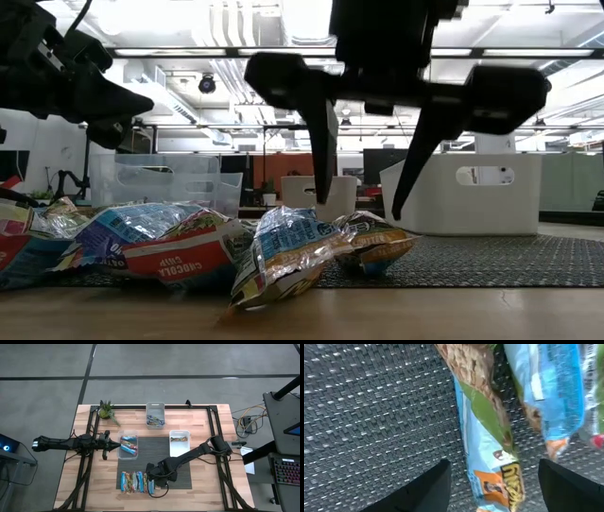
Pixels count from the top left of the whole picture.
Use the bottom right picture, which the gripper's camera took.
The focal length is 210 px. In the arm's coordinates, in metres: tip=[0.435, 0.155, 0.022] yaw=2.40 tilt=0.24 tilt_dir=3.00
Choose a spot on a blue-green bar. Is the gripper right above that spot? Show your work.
Blue-green bar: pixel (484, 436)
Going straight down, the gripper lands at: (498, 468)
Error right in the image ≈ -0.008 m
Error up in the image ≈ 0.019 m
Image right, in the arm's axes = (cos(yaw), sin(yaw)) = (cos(2.40), sin(2.40)) = (-0.737, 0.675)
Image up, in the arm's axes = (-sin(yaw), cos(yaw)) = (-0.675, -0.737)
Move = error right × image right + error up × image up = -0.008 × (-0.737, 0.675) + 0.019 × (-0.675, -0.737) = (-0.007, -0.019) m
Target = tip + move = (0.435, 0.155) + (-0.007, -0.019) = (0.428, 0.136) m
Length of the move = √((-0.007)² + (-0.019)²) = 0.02025 m
Lined up (within 0.02 m)? 0.02025 ≥ 0.02, so no
